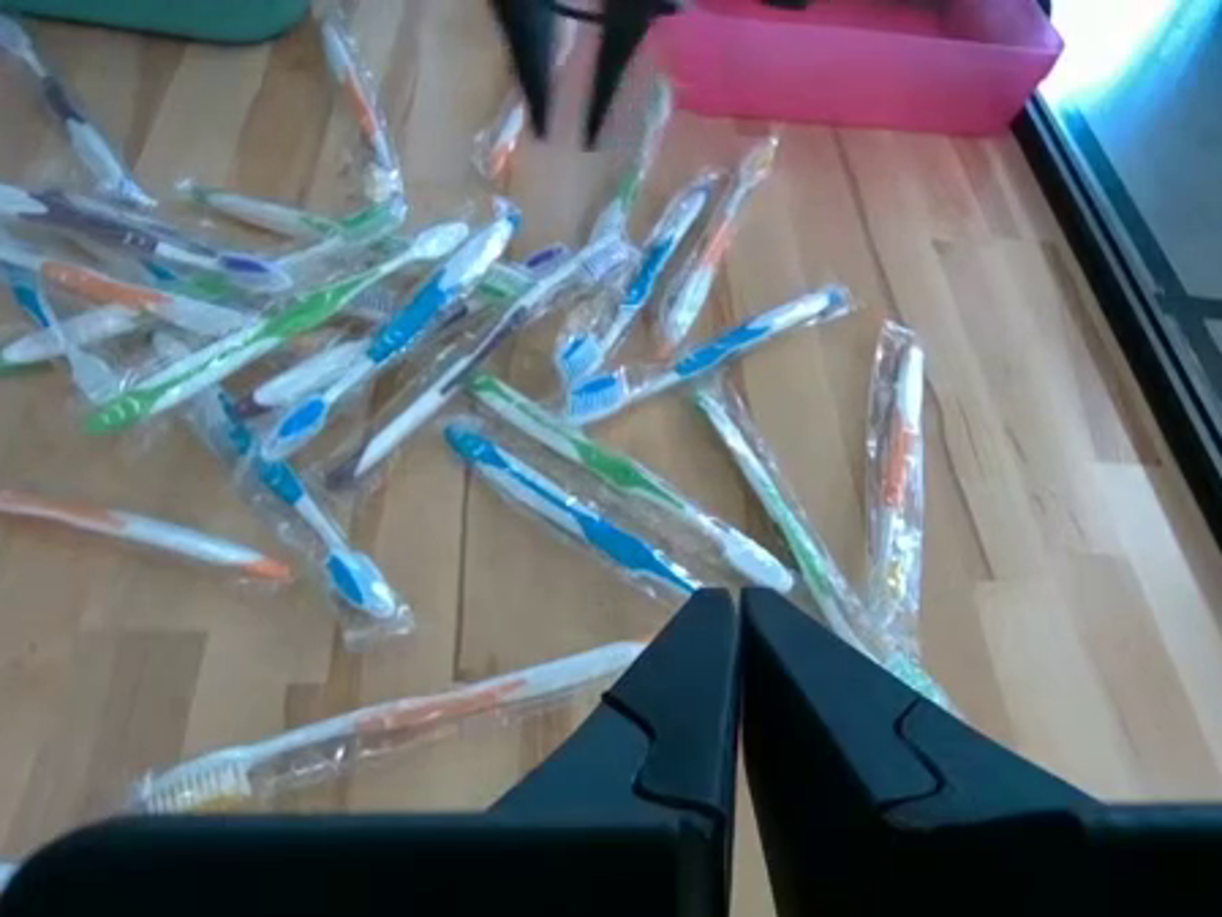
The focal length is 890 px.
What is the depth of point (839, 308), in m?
0.475
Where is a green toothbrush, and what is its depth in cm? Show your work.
Pixel: (502, 398)
Edge pixels: (474, 378), (791, 584)
Apparent span = sqrt((791 - 474)^2 + (584 - 378)^2) = 378 px
Actual span ≈ 16.6 cm
Depth = focal length * actual span / apparent span = 890 * 16.6 / 378 = 39.1 cm
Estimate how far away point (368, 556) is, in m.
0.342
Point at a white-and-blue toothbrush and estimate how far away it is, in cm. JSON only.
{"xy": [616, 390], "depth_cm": 40.3}
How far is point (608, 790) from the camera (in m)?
0.061
